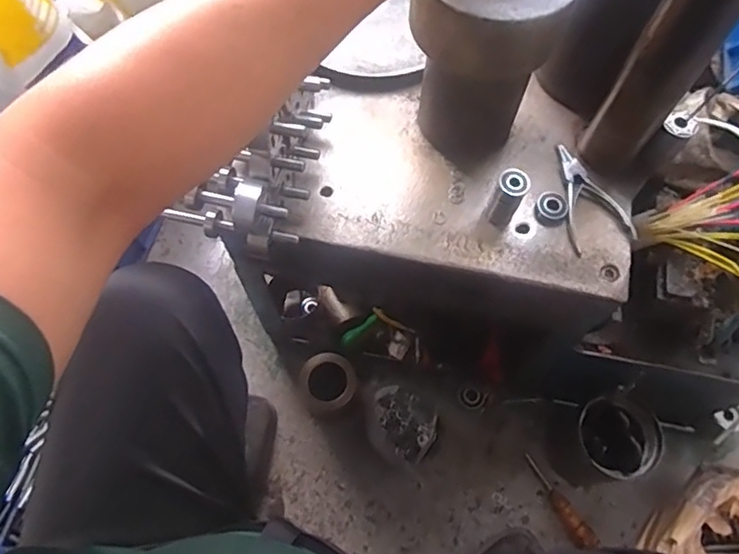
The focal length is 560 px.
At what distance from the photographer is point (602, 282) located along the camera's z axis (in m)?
0.596

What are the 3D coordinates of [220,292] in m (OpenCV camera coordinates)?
(-0.281, 0.029, 1.055)

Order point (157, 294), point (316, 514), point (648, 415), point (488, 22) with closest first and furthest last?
point (488, 22), point (157, 294), point (648, 415), point (316, 514)

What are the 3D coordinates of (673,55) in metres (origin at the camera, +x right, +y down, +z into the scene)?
(0.277, -0.201, 0.503)

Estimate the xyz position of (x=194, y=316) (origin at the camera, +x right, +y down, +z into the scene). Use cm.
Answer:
(-16.7, 3.8, 53.5)

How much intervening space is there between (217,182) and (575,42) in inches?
17.58

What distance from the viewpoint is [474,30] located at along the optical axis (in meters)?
0.467

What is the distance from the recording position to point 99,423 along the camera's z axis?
1.728ft

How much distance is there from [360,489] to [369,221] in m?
0.504

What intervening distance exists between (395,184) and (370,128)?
0.086m

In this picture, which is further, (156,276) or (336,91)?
(336,91)

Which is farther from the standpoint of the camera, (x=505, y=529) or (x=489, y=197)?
(x=505, y=529)

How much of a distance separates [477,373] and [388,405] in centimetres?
16.2

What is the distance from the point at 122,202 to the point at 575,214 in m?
0.487

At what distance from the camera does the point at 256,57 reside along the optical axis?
0.326 meters

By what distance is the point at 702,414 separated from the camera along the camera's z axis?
0.914 m

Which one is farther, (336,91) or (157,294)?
(336,91)

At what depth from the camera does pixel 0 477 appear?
0.852ft

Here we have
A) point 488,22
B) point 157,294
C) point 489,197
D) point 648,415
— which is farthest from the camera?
point 648,415

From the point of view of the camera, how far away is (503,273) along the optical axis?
604mm

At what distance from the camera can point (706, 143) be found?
731 millimetres

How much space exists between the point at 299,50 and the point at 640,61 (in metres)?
0.357

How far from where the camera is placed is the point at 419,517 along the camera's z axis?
0.902 m
